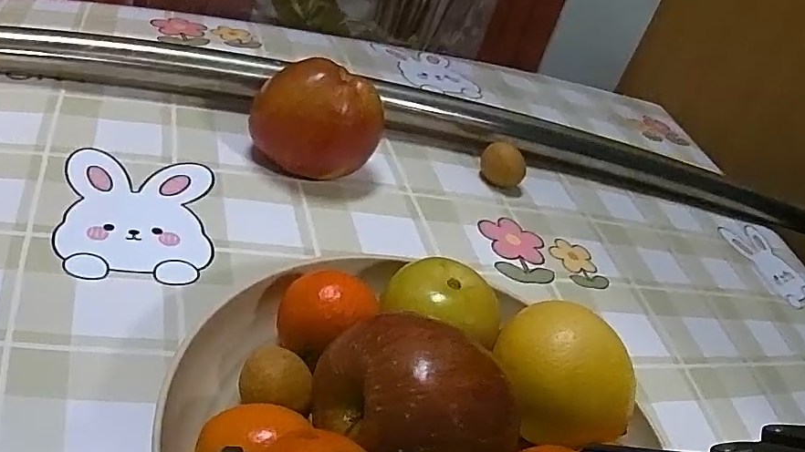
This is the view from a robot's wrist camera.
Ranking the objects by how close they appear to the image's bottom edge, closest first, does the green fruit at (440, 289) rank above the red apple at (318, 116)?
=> yes
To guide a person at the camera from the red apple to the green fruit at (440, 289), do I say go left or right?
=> right
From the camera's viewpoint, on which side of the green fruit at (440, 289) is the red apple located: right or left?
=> left
